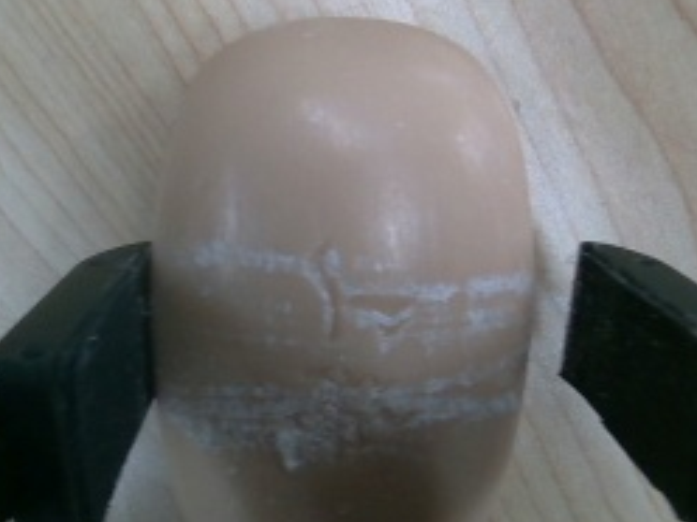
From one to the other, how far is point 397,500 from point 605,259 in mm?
44

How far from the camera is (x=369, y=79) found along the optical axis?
0.253 ft

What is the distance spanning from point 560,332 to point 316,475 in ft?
0.184

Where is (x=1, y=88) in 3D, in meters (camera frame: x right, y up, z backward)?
(-0.058, 0.029, -0.099)

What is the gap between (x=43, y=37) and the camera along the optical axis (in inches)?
3.88

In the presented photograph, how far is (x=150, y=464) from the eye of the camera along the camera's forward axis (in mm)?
112

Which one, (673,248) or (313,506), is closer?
(313,506)

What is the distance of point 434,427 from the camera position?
0.267 ft

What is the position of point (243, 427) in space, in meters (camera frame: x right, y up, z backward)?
(-0.014, -0.023, -0.082)

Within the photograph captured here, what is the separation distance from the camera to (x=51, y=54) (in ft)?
0.325

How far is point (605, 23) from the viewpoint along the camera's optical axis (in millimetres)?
105

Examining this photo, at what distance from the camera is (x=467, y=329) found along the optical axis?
0.079m

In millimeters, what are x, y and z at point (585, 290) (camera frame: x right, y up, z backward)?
(34, -4, -89)

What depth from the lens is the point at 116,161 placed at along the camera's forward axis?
102 mm

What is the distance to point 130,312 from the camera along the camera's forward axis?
0.079 m

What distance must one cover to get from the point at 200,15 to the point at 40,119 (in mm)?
32

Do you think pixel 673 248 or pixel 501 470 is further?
pixel 673 248

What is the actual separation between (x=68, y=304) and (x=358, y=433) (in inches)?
1.56

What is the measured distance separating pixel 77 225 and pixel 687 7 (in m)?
0.111

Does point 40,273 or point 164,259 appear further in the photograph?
point 40,273
